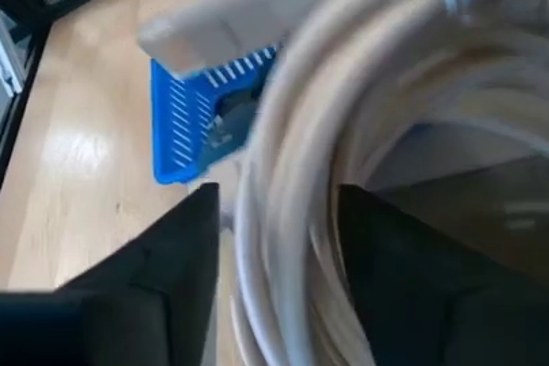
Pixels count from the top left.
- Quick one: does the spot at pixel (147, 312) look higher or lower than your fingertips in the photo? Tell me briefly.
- The spot at pixel (147, 312) is lower in the photo.
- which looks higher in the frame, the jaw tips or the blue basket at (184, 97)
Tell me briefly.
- The blue basket at (184, 97) is higher in the frame.
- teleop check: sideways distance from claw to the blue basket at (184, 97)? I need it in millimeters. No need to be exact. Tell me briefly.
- Estimate: 46mm left.
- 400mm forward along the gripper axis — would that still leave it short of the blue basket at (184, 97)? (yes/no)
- no
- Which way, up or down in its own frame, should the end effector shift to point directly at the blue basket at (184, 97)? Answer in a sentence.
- The gripper should go down.
